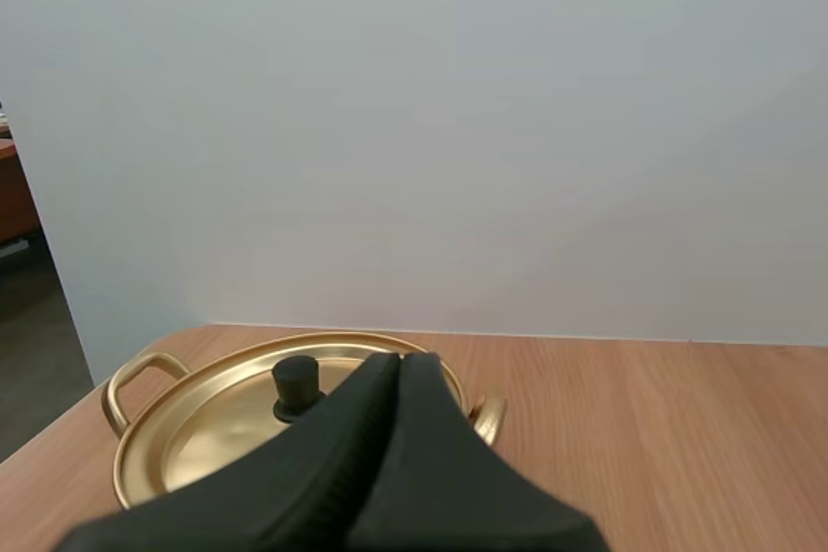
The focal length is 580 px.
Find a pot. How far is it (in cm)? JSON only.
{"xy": [129, 459], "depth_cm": 26.4}
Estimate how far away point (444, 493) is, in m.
0.061
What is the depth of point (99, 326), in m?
0.574
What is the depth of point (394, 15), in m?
0.426
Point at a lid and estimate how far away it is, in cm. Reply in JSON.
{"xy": [222, 418], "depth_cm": 29.8}
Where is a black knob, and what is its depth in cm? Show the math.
Pixel: (295, 383)
Opposite edges: (277, 390), (320, 388)
Size in pixels = √((320 − 277)² + (390 − 388)²) = 43 px
Physical size ≈ 2.1 cm
Distance = focal length × physical size / size in pixels = 580 × 2.1 / 43 = 28.3 cm
